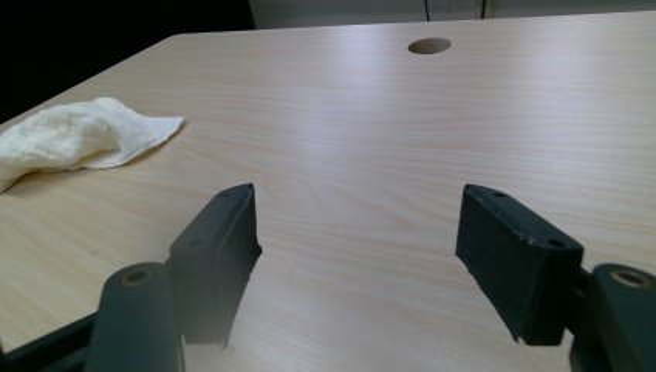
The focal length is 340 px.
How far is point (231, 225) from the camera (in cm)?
7.8
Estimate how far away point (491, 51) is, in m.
0.353
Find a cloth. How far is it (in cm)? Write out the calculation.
Location: (78, 140)
Endpoints: (80, 103), (95, 169)
Size in pixels = sqrt((95 - 80)**2 + (169 - 103)**2) = 68 px
Physical size ~ 7.0 cm
Distance = focal length * physical size / size in pixels = 340 * 7.0 / 68 = 35.0 cm
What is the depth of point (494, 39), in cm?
37.2
